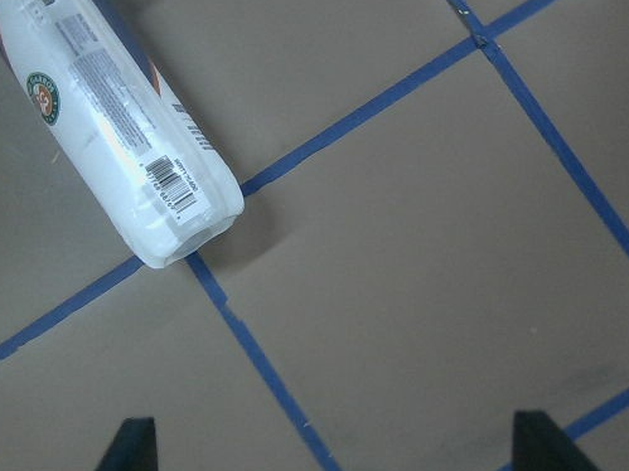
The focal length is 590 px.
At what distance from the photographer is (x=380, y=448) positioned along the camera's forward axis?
1.264ft

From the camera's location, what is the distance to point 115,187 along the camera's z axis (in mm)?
322

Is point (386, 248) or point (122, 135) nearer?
point (122, 135)

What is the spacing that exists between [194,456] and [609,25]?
0.391 metres

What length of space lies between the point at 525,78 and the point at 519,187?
7.1 centimetres

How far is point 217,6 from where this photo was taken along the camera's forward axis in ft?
1.283

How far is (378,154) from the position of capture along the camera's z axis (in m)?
0.387

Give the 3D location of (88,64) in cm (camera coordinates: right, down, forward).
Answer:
(-12.6, -9.6, 31.9)

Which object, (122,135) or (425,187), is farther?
(425,187)

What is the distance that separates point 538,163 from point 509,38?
0.084 m

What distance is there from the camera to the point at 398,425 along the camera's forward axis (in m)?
0.385

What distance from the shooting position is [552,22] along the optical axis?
384 mm

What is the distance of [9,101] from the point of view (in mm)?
395

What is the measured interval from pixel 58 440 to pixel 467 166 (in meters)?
0.329

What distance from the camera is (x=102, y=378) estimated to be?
39.2 centimetres

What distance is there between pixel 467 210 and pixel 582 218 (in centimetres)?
7.3

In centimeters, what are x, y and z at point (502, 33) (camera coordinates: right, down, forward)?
(12.3, -13.2, 38.5)

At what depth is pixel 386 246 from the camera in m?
0.386

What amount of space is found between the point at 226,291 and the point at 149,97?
136 millimetres

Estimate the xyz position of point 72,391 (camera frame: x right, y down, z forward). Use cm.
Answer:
(-16.4, 10.6, 39.3)

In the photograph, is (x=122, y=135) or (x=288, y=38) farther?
(x=288, y=38)
